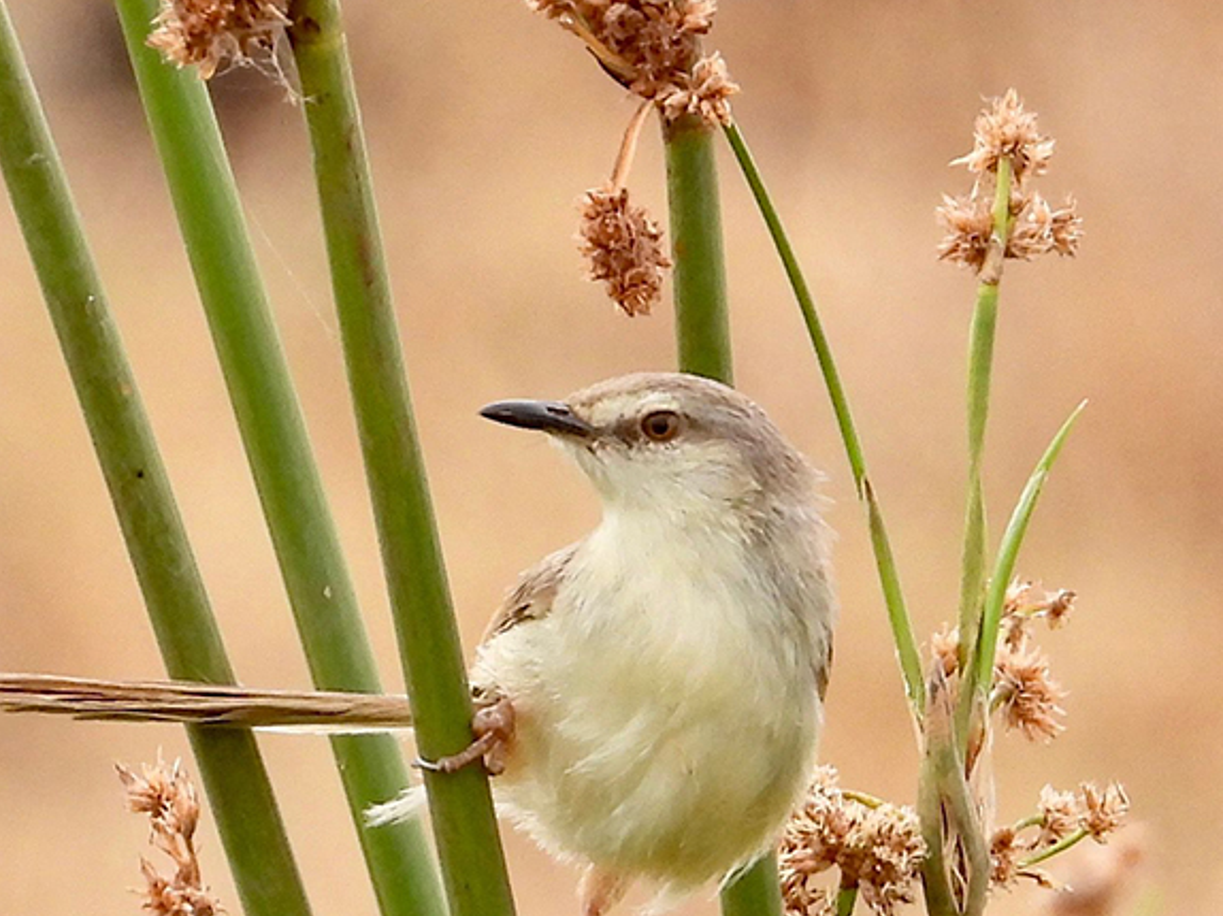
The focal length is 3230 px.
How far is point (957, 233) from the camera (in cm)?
24.9
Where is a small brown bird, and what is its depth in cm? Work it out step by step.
Pixel: (612, 663)
Opposite edges: (388, 810), (823, 522)
Size in the image = √((823 − 388)² + (810 − 522)²) = 522 px
Actual size ≈ 5.2 cm
Distance from the camera = focal length × actual size / size in the image = 3230 × 5.2 / 522 = 32.2 cm
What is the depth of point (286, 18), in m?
0.212
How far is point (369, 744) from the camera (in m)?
0.259
